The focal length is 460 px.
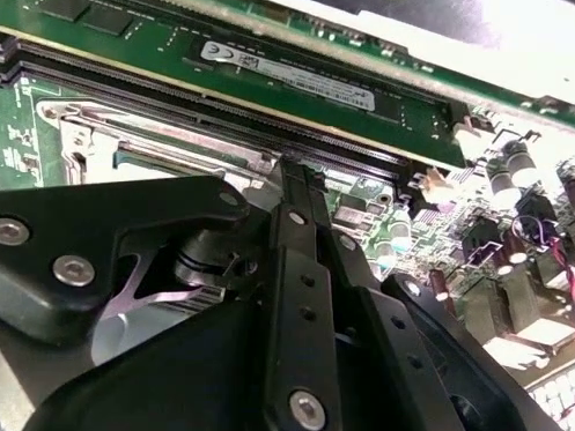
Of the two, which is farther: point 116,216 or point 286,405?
point 116,216

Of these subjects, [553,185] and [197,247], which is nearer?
[197,247]

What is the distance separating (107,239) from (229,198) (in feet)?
0.135

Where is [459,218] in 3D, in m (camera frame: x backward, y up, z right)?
(-0.179, -0.001, 0.065)

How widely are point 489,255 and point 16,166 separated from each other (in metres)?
0.190

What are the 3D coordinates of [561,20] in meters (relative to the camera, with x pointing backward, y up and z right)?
(-0.056, 0.023, 0.032)

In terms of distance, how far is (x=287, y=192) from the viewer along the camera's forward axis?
13.8 centimetres

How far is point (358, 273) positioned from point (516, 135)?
3.01 inches

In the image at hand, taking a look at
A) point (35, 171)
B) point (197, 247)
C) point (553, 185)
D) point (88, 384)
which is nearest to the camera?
point (88, 384)

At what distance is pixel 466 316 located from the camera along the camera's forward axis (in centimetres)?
20.5

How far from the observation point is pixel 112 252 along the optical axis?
3.04 inches

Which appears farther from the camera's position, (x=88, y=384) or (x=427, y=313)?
(x=427, y=313)

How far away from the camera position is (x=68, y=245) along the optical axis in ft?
0.241

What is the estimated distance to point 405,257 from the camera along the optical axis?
7.76 inches

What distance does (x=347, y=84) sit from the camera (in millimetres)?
128

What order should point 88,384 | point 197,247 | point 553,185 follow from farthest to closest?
point 553,185 → point 197,247 → point 88,384

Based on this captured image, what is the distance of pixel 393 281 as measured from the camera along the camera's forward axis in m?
0.120

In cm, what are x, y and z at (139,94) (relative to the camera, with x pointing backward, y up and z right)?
(-14.6, 3.9, -4.8)

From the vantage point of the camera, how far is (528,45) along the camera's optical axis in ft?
0.191

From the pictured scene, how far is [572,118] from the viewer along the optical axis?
6.5 cm

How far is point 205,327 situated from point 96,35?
7.9 centimetres

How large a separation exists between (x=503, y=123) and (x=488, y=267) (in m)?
0.073

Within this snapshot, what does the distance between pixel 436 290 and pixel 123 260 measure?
14.3cm
